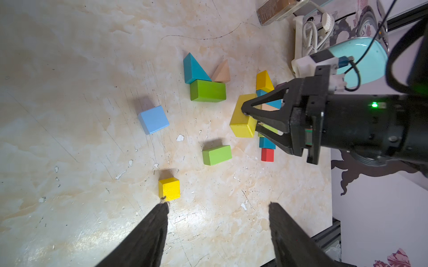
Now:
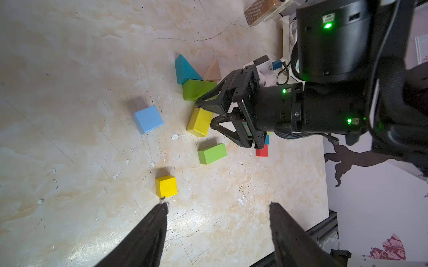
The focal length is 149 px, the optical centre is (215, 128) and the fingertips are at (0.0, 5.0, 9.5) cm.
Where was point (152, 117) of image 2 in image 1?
[158, 118]
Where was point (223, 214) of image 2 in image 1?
[226, 219]
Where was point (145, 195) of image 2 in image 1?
[147, 196]
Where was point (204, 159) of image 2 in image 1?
[208, 160]
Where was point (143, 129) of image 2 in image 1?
[148, 129]
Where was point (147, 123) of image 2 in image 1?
[153, 123]
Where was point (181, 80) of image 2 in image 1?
[188, 80]
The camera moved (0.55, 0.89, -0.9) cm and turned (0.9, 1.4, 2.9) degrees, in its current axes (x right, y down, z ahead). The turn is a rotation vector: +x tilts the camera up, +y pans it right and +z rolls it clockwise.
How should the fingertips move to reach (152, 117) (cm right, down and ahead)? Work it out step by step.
In image 1: (158, 118)
Lens distortion: small
Without the rotation = (158, 118) rotated by (-0.9, -1.4, -2.9) degrees = (153, 123)
Parallax in y = 123 − 117 = 6 px, too small to triangulate
Estimated depth ≈ 21.7 cm
Right of the camera ≈ -9.1 cm
Down from the camera ≈ -1.4 cm
Offset = (right, down, depth) − fingertips = (-9.1, -1.4, 21.7) − (0.0, 5.0, 9.5) = (-9.1, -6.4, 12.2) cm
Between the fingers? no
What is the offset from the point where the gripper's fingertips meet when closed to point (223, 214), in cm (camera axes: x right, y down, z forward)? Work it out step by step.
In image 1: (226, 219)
Lens distortion: small
Without the rotation = (226, 219) rotated by (-0.9, -1.4, -2.9) degrees = (227, 221)
Parallax in y = 221 − 214 = 7 px, too small to triangulate
Estimated depth ≈ 30.9 cm
Right of the camera ≈ 1.8 cm
Down from the camera ≈ 16.8 cm
Offset = (right, down, depth) − fingertips = (1.8, 16.8, 30.9) − (0.0, 5.0, 9.5) = (1.8, 11.8, 21.4) cm
Between the fingers? no
